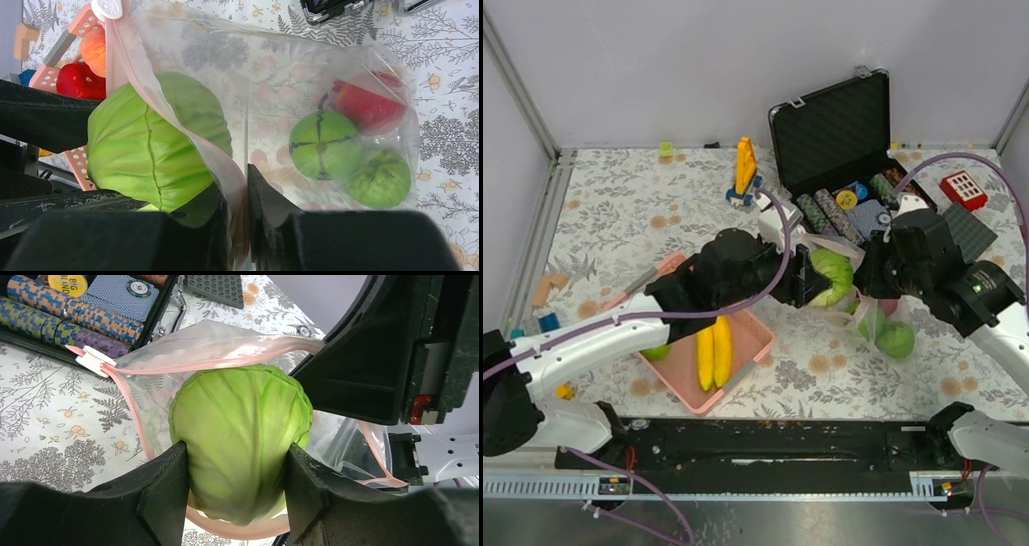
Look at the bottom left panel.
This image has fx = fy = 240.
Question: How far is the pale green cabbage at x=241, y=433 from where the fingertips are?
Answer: 3.5 cm

